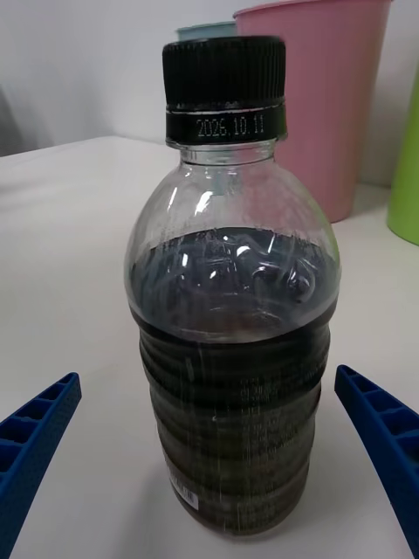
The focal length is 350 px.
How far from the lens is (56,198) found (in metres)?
0.581

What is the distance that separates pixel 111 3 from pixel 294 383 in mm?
1029

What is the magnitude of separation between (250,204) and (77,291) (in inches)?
10.95

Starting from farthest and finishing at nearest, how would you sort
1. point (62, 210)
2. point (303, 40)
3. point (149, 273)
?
point (62, 210) → point (303, 40) → point (149, 273)

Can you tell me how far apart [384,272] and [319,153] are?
0.149 m

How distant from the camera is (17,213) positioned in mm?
529

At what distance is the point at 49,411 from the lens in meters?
0.111

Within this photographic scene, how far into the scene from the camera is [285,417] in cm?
10.9

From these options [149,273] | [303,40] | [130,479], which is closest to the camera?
[149,273]

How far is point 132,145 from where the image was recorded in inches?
36.69

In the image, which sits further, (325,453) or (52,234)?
(52,234)

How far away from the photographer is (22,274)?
1.201 feet

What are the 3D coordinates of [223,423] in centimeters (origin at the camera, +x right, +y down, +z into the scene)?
(0.5, 4.3, 10.4)

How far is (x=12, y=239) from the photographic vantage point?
445 millimetres

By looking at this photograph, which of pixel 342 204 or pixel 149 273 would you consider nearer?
pixel 149 273

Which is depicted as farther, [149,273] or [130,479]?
[130,479]

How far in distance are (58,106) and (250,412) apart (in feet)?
4.861

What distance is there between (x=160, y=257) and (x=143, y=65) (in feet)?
2.970

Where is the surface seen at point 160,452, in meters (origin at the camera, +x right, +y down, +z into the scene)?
(-0.025, 0.094, 0.187)

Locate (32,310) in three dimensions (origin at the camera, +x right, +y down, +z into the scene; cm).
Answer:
(-15.6, 2.6, 30.8)

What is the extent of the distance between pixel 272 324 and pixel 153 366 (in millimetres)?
40

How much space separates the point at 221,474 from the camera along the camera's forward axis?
123 mm

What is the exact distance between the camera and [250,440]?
0.110m
